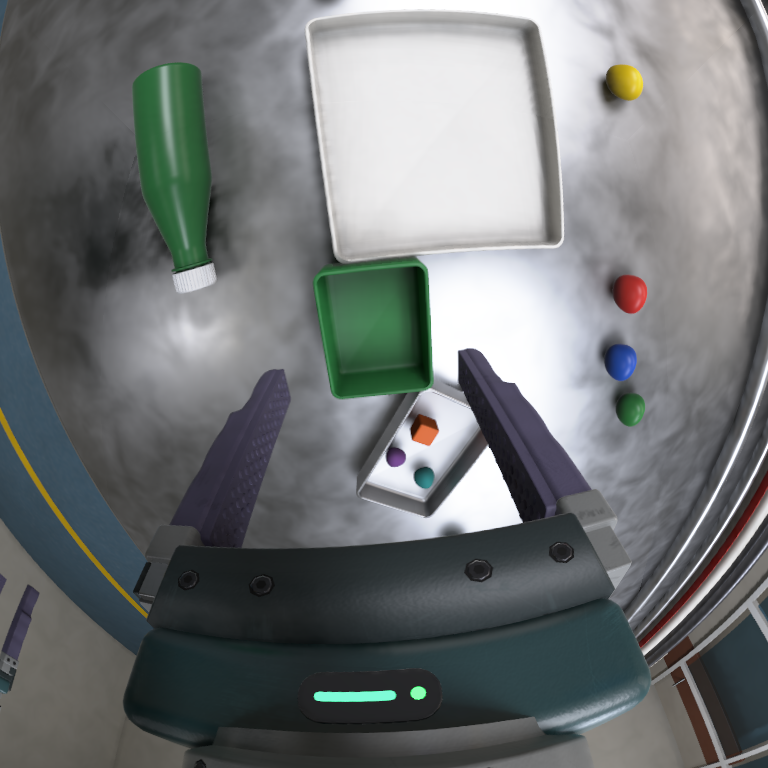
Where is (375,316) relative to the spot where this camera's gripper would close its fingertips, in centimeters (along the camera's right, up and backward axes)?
(-0.1, 5.1, -12.5)

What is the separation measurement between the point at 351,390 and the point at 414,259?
11.3cm

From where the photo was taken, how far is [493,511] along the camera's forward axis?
412 millimetres

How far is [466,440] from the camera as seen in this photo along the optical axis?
35.5cm

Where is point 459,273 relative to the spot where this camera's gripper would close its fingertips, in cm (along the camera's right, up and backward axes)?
(6.8, 8.6, -11.4)

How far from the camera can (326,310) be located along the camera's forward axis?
274mm

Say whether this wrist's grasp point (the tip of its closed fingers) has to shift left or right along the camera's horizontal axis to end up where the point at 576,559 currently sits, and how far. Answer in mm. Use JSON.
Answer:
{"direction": "right", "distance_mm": 39}

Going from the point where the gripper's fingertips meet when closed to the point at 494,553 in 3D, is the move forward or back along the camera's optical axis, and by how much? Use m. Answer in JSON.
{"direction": "back", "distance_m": 0.113}

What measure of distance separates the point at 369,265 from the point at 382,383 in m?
0.098

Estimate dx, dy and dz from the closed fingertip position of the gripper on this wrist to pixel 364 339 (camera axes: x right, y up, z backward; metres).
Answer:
(-0.011, 0.033, -0.134)

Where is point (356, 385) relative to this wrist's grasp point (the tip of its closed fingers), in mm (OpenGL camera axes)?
(-17, -6, -126)

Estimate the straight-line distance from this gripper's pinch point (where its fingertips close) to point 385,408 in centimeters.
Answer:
17.1

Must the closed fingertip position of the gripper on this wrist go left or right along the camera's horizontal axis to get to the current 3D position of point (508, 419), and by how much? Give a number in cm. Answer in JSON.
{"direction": "right", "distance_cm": 4.5}

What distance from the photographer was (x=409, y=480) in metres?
0.376

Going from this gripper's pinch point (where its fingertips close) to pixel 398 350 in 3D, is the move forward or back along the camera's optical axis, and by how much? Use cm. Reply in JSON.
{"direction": "forward", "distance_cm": 14.0}

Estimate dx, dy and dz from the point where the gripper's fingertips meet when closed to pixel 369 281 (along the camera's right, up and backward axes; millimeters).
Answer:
(-6, 77, -112)

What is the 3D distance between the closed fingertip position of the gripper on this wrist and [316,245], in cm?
15.2

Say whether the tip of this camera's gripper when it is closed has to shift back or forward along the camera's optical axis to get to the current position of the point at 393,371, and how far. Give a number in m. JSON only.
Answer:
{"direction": "forward", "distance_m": 0.143}

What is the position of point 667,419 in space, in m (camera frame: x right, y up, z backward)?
(0.368, -0.046, -0.367)

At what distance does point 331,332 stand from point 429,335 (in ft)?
0.272
